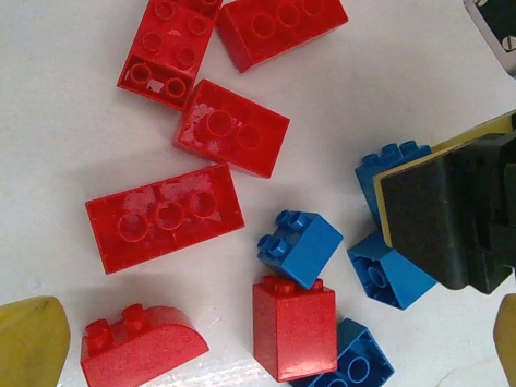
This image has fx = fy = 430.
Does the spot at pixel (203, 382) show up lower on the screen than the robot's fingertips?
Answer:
yes
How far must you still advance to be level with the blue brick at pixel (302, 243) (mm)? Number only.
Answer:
96
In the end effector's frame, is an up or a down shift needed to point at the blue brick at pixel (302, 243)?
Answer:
down
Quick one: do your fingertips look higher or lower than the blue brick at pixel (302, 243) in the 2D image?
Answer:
lower
